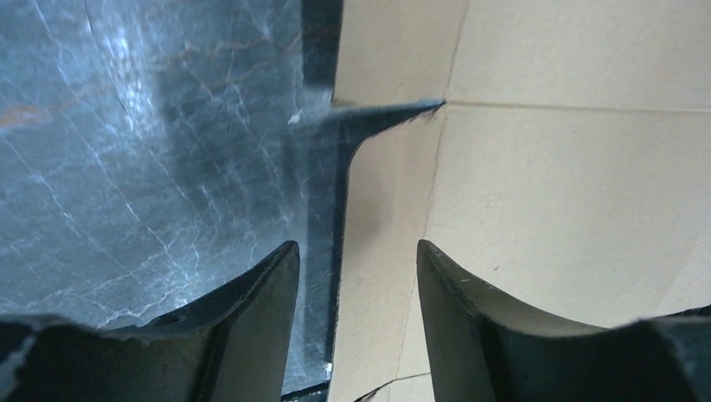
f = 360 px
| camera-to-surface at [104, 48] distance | 11 centimeters |
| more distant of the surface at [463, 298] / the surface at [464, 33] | the surface at [464, 33] |
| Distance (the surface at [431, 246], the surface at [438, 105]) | 7 centimeters |
